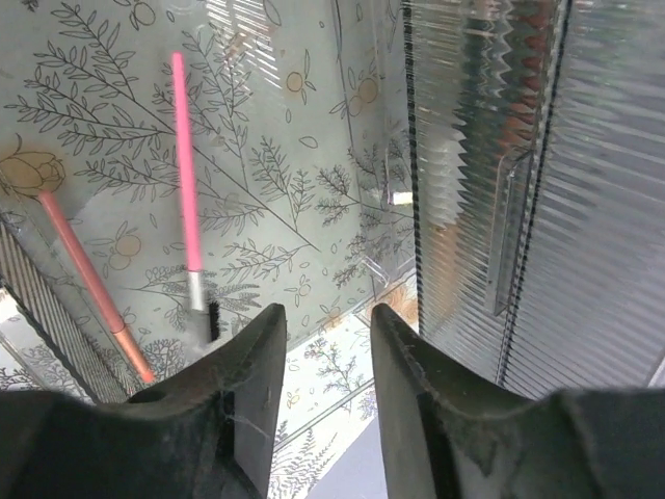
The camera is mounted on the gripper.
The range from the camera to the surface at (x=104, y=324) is 19 cm.
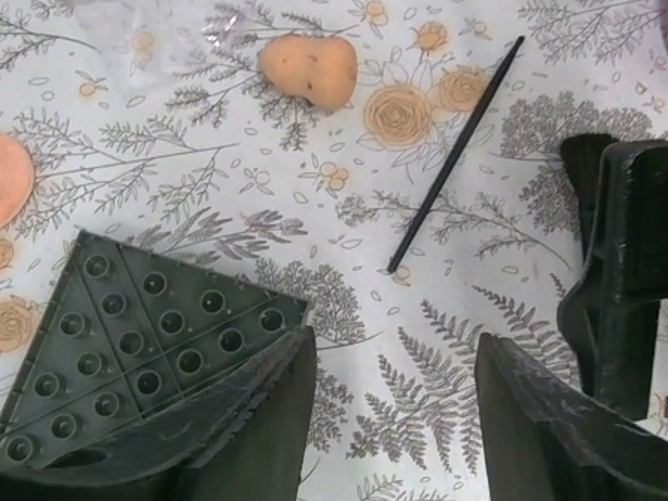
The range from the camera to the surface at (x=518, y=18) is 38 cm.
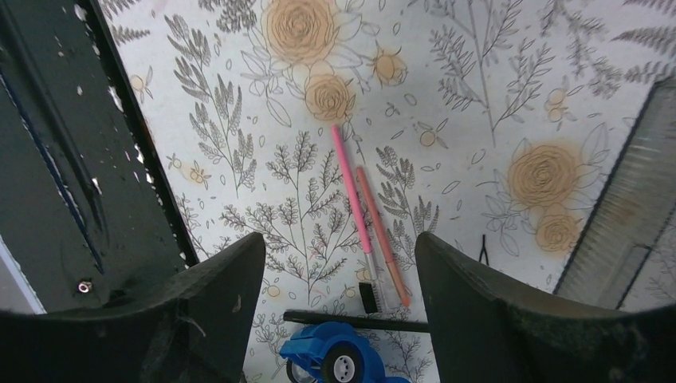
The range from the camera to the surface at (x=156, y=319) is 6 cm.
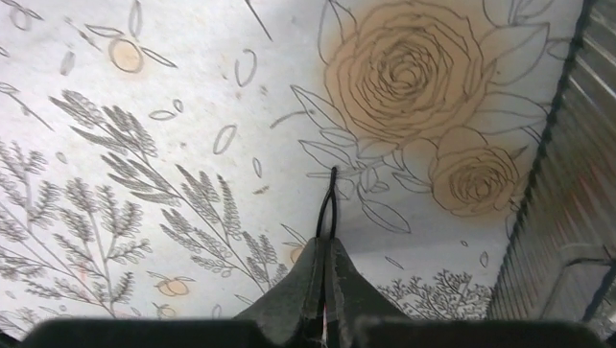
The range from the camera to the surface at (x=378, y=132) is 12 cm.
